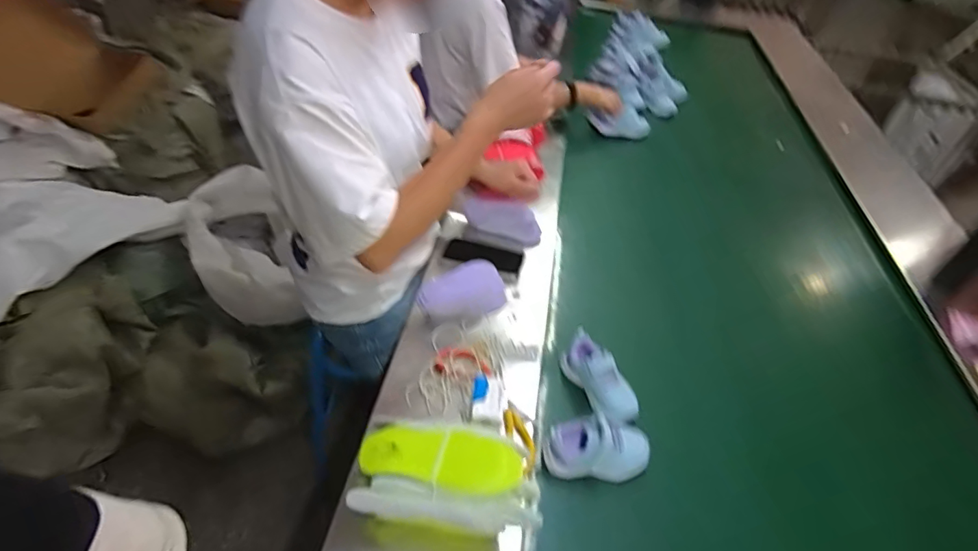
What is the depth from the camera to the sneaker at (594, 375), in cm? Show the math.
Edges: (570, 342), (635, 420)
Actual span across the view ~ 16.6 cm
Apparent span = sqrt((635 - 570)**2 + (420 - 342)**2) = 102 px
Focal length ~ 520 px
Depth = focal length * actual span / apparent span = 520 * 16.6 / 102 = 84.6 cm
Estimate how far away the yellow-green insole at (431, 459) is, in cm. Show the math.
Edges: (363, 441), (525, 471)
Actual span across the view ~ 18.5 cm
Apparent span = sqrt((525 - 363)**2 + (471 - 441)**2) = 165 px
Depth = focal length * actual span / apparent span = 520 * 18.5 / 165 = 58.3 cm
